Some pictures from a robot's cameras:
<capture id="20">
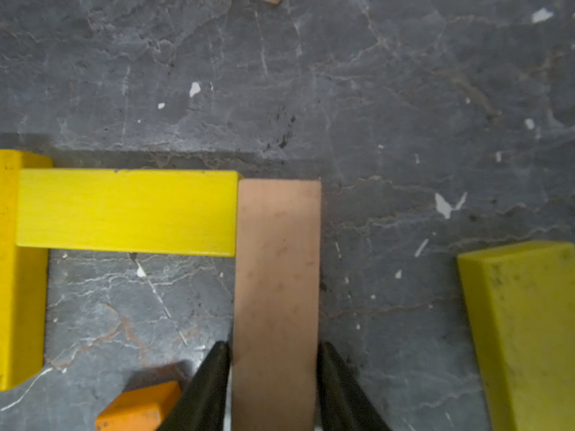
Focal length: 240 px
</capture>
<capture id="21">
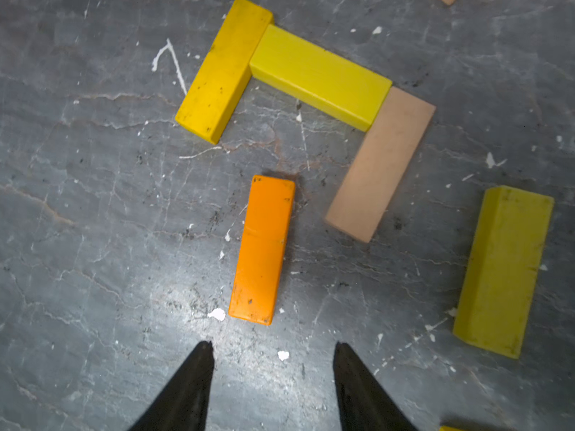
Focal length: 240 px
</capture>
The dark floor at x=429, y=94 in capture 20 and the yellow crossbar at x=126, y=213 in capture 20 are 12.4 centimeters apart.
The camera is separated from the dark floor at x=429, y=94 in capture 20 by 9.7 centimeters.
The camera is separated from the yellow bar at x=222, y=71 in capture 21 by 16.0 centimeters.
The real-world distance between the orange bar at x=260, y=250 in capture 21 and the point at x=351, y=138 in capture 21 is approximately 9.4 centimeters.
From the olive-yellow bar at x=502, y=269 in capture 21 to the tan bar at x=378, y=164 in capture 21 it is 9.0 centimeters.
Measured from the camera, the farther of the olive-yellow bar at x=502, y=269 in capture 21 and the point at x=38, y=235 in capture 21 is the point at x=38, y=235 in capture 21.
